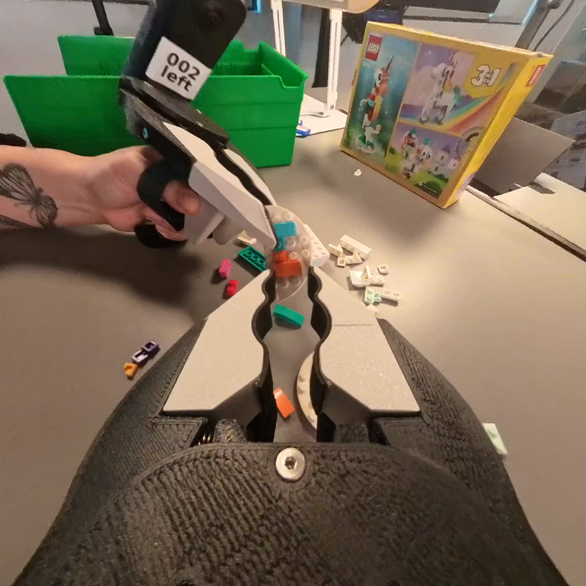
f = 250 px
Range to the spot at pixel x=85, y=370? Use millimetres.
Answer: 163
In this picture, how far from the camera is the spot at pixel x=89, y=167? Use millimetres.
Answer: 185
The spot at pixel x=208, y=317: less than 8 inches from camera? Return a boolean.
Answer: True
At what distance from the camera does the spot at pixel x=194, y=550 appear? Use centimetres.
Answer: 4
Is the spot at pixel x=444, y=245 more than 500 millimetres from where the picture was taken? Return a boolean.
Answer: False
